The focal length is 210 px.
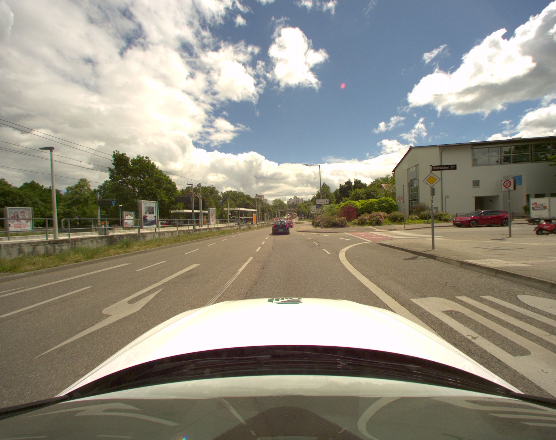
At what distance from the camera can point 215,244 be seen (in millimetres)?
13076

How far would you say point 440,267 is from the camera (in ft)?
19.3

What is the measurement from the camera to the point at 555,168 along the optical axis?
2886 cm

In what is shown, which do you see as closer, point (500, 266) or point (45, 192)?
point (500, 266)

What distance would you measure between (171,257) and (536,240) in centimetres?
1572

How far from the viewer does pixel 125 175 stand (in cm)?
3670

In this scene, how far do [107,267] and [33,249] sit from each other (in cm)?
412

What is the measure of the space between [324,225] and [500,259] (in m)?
22.3

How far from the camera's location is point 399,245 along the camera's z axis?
9765mm

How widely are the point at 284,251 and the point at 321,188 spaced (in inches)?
1798

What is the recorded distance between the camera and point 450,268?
566cm

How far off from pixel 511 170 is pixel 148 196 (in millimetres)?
57000

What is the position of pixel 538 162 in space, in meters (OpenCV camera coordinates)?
(35.95, -7.73, 29.12)

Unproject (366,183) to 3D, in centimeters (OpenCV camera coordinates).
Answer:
(2666, -1092, 6594)

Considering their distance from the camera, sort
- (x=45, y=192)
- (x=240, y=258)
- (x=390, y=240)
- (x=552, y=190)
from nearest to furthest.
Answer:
(x=240, y=258) < (x=390, y=240) < (x=552, y=190) < (x=45, y=192)

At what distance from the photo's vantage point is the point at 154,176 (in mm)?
39617

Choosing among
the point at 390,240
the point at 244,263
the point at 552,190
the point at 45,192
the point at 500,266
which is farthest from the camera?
the point at 45,192

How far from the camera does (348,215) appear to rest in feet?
90.6

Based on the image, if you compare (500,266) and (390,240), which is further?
(390,240)

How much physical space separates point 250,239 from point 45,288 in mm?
11936

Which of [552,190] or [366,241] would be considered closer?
[366,241]

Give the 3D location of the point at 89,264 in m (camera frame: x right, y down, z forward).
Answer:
(-6.90, 1.61, 7.46)

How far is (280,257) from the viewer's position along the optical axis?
826cm
